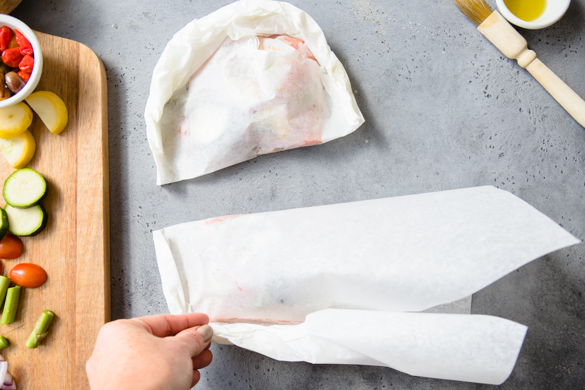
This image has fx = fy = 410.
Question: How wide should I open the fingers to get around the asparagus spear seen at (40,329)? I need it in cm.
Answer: 1.4 centimetres

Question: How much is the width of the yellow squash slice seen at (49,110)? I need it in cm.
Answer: 2.7 centimetres

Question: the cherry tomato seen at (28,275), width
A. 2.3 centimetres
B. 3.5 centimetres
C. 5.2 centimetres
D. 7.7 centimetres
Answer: A. 2.3 centimetres

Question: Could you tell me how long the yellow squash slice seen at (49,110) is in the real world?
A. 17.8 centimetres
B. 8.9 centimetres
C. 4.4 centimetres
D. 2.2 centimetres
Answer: C. 4.4 centimetres

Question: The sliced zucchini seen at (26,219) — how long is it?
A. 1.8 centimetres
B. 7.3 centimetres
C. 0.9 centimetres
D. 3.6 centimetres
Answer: D. 3.6 centimetres

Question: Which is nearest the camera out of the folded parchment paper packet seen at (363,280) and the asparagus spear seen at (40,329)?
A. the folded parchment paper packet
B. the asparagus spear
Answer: A. the folded parchment paper packet

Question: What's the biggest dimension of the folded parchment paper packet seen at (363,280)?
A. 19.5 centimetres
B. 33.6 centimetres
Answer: B. 33.6 centimetres

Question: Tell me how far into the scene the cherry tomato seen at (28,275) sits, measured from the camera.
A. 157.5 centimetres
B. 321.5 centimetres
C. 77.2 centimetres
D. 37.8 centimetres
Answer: D. 37.8 centimetres

